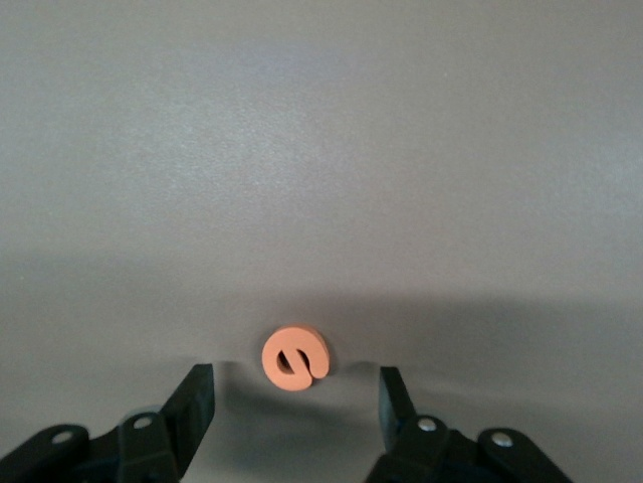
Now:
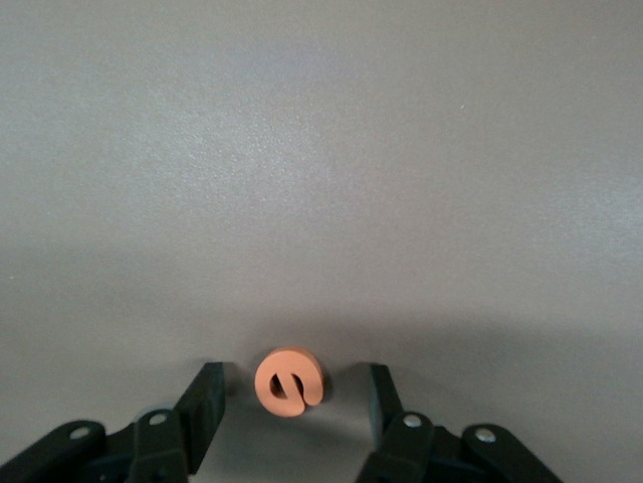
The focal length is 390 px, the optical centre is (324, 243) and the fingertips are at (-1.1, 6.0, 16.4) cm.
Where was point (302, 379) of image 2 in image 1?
[308, 353]
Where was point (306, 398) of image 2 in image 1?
[313, 372]
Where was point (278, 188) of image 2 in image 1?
[270, 171]
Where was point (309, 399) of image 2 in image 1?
[316, 373]
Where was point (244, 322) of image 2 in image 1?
[247, 304]
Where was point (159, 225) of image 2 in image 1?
[157, 216]
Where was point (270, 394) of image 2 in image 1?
[277, 370]
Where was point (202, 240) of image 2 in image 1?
[200, 228]
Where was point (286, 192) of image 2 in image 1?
[279, 174]
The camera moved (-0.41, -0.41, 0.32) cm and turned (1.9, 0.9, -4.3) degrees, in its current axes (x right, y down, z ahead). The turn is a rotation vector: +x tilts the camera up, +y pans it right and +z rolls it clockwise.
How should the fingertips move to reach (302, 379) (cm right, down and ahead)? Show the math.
Match in image 1: (308, 353)
Lens distortion: small
Without the rotation = (308, 353) rotated by (-1.9, -0.9, 4.3) degrees = (293, 365)
Disparity in y = 365 − 379 = -14 px
Pixels from centre = 365 − 243 = 122 px
Depth = (focal length × move down − pixels from centre × move ahead) / disparity = (390 × (-0.41) − 122 × 0.32) / (-14) = (-159.9 − 39.04) / (-14) = -198.94 / (-14) = 14.2 cm
Right of the camera = (x − centre x) × depth / focal length = (302 − 324) × 14.2 / 390 = -0.8 cm
Down from the camera = (y − centre y) × depth / focal length = (379 − 243) × 14.2 / 390 = 5.0 cm
From the fingertips = (right, down, depth) − fingertips = (-0.8, 5.0, 14.2) − (-1.1, 6.0, 16.4) = (0.3, -1.0, -2.2) cm
Would closing now pinch that exact spot? maybe
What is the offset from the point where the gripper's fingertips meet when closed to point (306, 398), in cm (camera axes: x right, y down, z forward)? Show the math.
Match in image 1: (313, 372)
Lens distortion: small
Without the rotation = (313, 372) rotated by (-1.9, -0.9, 4.3) degrees = (296, 385)
Disparity in y = 385 − 398 = -13 px
Pixels from centre = 385 − 243 = 142 px
Depth = (focal length × move down − pixels from centre × move ahead) / disparity = (390 × (-0.41) − 142 × 0.32) / (-13) = (-159.9 − 45.44) / (-13) = -205.34 / (-13) = 15.8 cm
Right of the camera = (x − centre x) × depth / focal length = (306 − 324) × 15.8 / 390 = -0.7 cm
Down from the camera = (y − centre y) × depth / focal length = (398 − 243) × 15.8 / 390 = 6.3 cm
From the fingertips = (right, down, depth) − fingertips = (-0.7, 6.3, 15.8) − (-1.1, 6.0, 16.4) = (0.4, 0.3, -0.6) cm
Would closing now pinch that exact spot? yes
